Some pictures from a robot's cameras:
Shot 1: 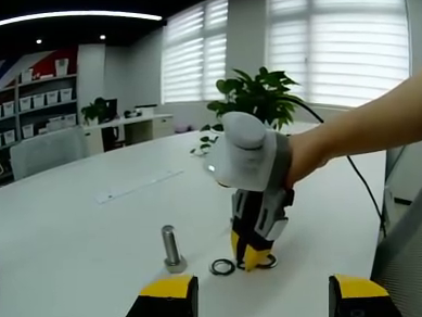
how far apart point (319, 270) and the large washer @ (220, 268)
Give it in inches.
~5.5 in
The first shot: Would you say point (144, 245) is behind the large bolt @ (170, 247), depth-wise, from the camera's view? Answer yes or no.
Yes
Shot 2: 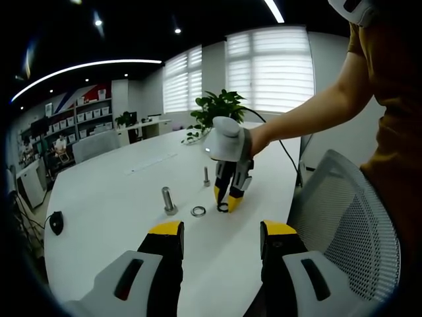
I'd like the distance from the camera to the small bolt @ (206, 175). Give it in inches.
~15.8 in
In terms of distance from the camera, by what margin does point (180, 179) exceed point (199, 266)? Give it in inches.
~10.7 in
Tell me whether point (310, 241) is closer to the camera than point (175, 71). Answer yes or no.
Yes
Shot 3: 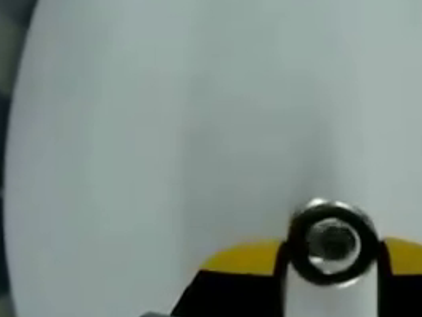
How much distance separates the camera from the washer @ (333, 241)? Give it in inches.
~4.9 in
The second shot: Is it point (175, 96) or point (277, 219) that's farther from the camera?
Point (175, 96)
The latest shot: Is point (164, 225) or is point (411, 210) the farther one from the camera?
Point (164, 225)
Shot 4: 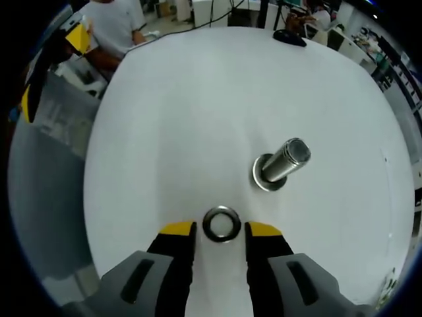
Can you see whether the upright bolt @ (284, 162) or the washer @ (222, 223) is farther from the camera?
The washer
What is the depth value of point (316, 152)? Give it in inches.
~5.5 in
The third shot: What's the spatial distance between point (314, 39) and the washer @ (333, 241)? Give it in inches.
~5.4 in
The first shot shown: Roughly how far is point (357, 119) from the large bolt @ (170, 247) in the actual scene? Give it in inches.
~11.1 in
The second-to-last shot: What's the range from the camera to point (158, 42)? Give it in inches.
~8.9 in
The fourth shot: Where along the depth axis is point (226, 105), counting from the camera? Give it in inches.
~6.3 in
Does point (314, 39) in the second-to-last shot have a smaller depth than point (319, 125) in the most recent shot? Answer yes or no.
No
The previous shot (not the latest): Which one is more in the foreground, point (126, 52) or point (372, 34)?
Point (372, 34)
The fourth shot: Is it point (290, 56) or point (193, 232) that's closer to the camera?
Point (193, 232)
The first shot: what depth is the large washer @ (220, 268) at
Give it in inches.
~11.5 in
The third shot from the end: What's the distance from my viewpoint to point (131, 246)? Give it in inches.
~7.7 in
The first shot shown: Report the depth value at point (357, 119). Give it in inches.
~8.6 in
